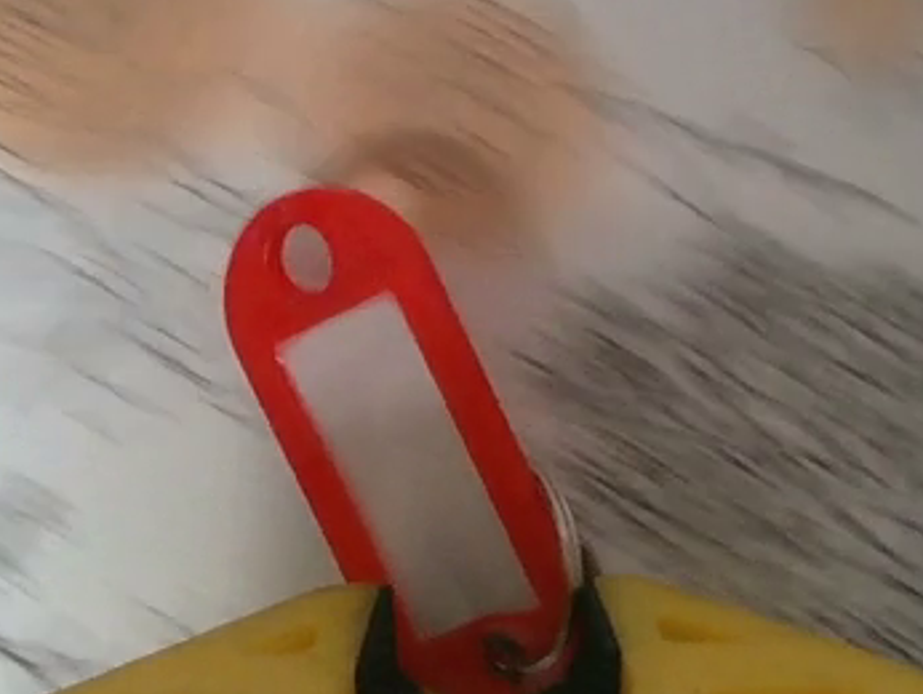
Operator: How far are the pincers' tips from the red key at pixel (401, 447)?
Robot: 0.018 m
